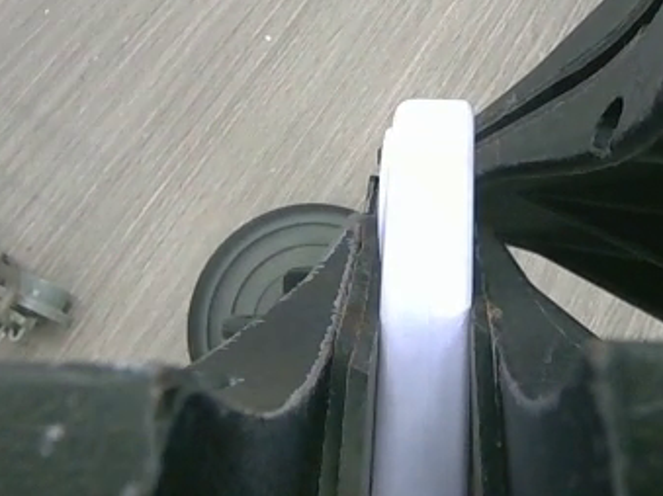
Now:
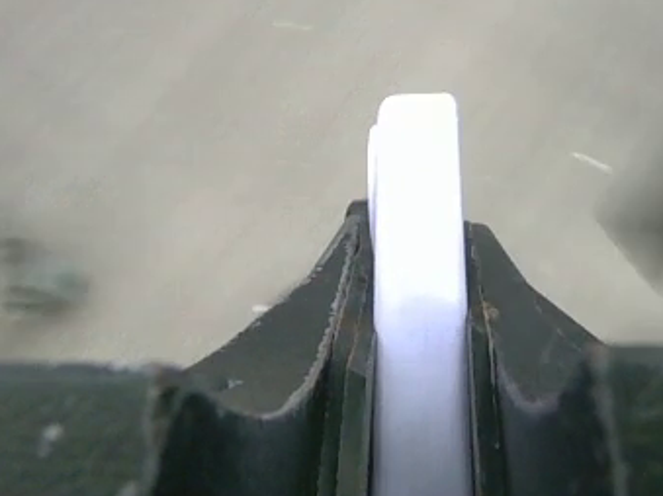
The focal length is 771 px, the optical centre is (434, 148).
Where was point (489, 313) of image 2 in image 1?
on the gripper
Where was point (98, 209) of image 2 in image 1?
[86, 232]
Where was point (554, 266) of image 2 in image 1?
hidden
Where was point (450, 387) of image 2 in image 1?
moved
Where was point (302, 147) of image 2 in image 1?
[282, 155]
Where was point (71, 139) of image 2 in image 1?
[56, 166]
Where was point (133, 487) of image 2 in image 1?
on the gripper
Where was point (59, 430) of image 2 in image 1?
on the gripper
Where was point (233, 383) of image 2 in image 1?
on the gripper
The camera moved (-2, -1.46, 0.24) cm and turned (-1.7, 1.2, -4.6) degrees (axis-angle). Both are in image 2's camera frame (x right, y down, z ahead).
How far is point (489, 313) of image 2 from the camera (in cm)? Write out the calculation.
Match in image 1: it moves with the camera, so can't triangulate
Depth by eye ≈ 9.6 cm
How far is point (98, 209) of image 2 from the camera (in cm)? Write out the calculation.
Match in image 1: (86, 232)
Lens distortion: small
Without the rotation = (86, 232) rotated by (1.7, -1.2, 4.6) degrees = (62, 181)
Disparity in x = 62 − 98 = -36 px
Pixels from centre = 62 − 434 = -372 px
Depth = (focal length × move right − pixels from centre × move ahead) ÷ disparity = (771 × (-2) − (-372) × 0.24) ÷ (-36) = (-1542 − (-89.28)) ÷ (-36) = -1452.72 ÷ (-36) = 40.4 cm
